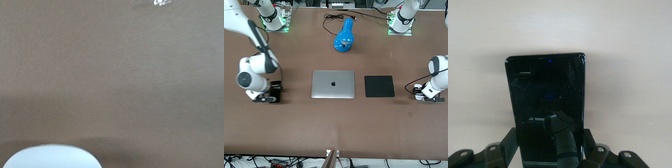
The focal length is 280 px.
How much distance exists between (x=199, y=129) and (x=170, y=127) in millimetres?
19

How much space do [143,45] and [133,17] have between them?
0.02 metres

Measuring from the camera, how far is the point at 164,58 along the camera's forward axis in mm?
181

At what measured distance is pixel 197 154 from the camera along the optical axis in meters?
0.19

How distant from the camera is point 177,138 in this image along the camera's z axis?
0.604 ft

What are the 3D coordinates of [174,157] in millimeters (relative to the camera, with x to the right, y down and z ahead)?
(41, 49, 184)

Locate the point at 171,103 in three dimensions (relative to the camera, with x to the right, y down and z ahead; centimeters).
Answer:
(3.7, 1.3, 18.3)

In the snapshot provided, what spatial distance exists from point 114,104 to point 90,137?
27 mm

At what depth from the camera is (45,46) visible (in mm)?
170

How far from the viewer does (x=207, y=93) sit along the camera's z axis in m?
0.19

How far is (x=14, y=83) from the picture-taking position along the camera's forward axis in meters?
0.17

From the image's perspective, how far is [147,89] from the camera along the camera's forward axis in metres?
0.18

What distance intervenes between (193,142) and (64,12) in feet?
0.38

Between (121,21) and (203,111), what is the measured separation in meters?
0.08

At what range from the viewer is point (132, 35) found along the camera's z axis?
17.8 centimetres

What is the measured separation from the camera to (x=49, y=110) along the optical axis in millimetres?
172

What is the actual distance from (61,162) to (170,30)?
104 millimetres

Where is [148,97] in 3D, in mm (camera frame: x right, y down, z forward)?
(22, 9, 180)
